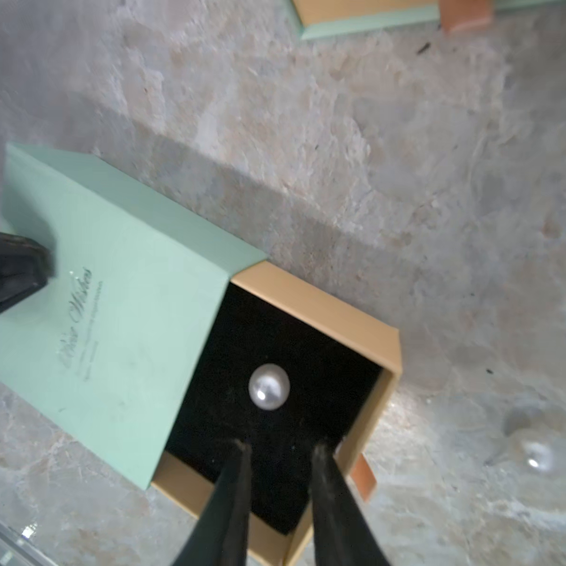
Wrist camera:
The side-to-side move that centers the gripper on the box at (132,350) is 2 inches to the left.
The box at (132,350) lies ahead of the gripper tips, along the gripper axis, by 1 inch.
